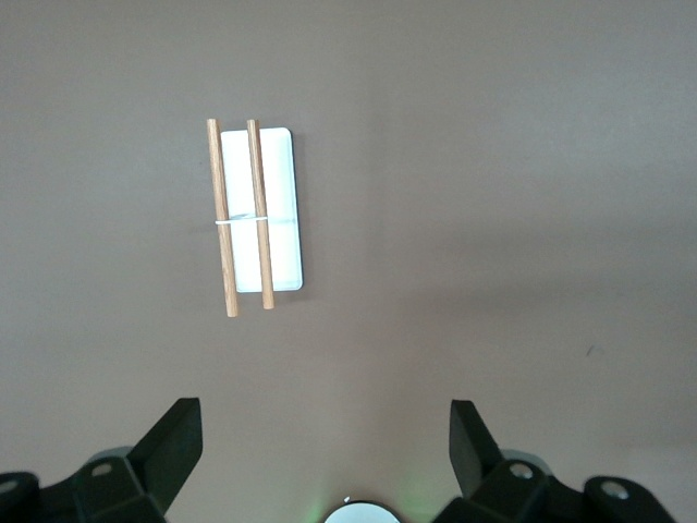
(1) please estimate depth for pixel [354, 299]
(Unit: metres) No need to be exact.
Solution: About 0.66 metres from the camera.
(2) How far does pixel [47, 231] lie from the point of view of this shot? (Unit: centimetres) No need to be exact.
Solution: 65 centimetres.
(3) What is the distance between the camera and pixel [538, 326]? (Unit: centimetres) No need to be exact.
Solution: 66 centimetres or so.
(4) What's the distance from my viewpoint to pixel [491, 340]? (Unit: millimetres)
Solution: Close to 663 millimetres.
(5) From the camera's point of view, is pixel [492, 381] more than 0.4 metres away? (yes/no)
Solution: yes
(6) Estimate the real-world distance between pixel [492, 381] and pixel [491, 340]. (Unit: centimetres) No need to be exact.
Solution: That's roughly 7 centimetres.
